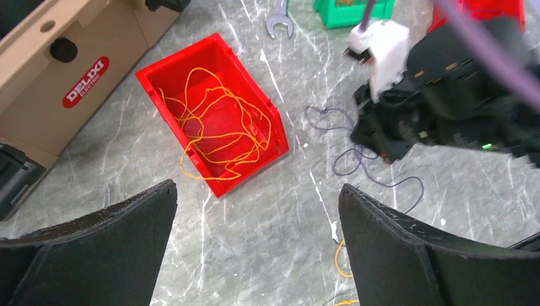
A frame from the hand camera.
Input: How far in front of the end effector tip, along its axis, is the red oval label?
Options: 8 inches | 5 inches
Output: 8 inches
Input: By how much, and which way, is the red oval label off to the side of the gripper?
Options: 8 inches to the left | 8 inches to the right
Output: 8 inches to the left
Input: how far to the tan toolbox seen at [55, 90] from the fingertips
Options: 11 inches | 20 inches
Output: 11 inches
